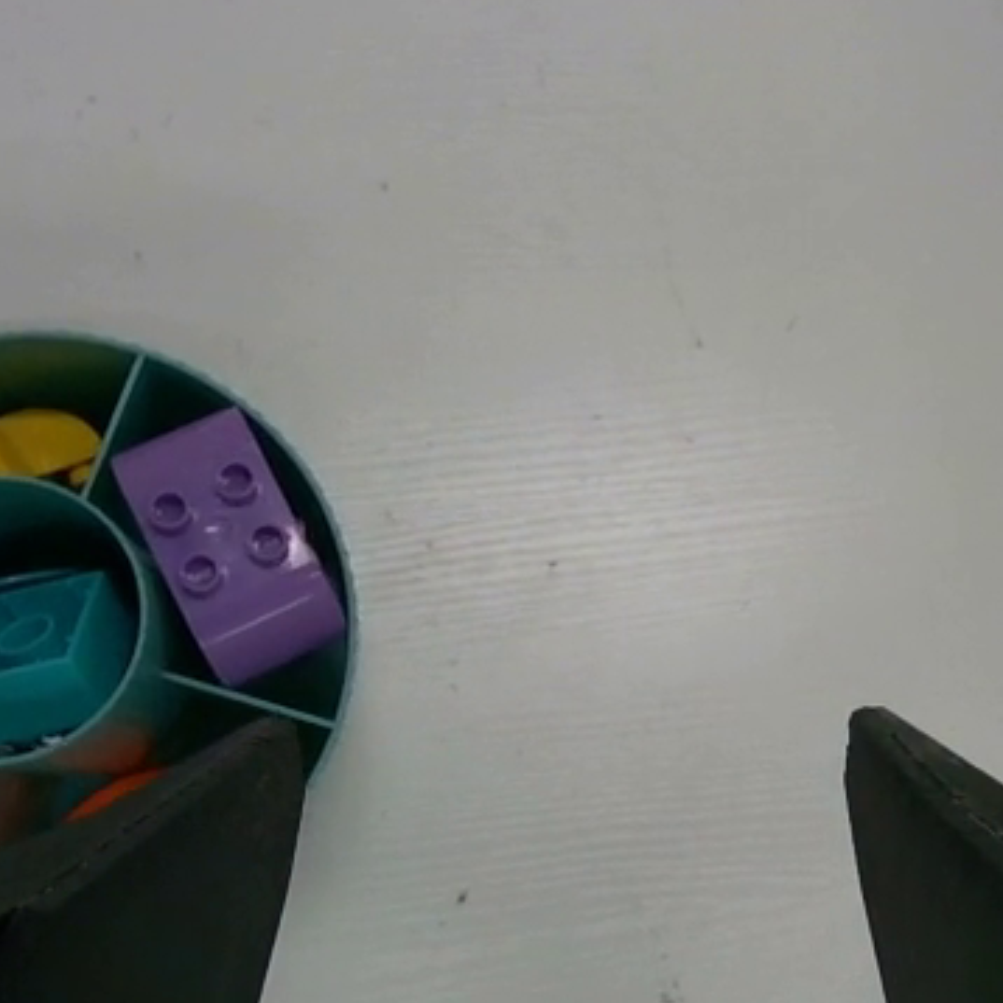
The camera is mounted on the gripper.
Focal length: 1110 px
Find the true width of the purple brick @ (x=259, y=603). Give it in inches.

1.2 inches.

